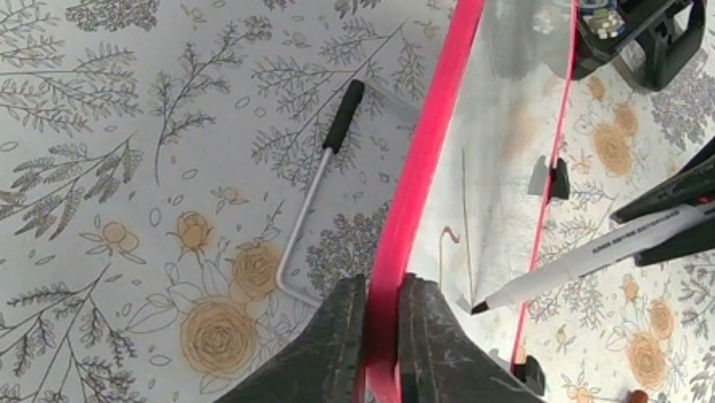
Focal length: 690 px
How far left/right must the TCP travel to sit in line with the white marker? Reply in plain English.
8.4 cm to the right or so.
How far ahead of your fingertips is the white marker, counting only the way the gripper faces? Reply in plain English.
Roughly 5.8 cm.
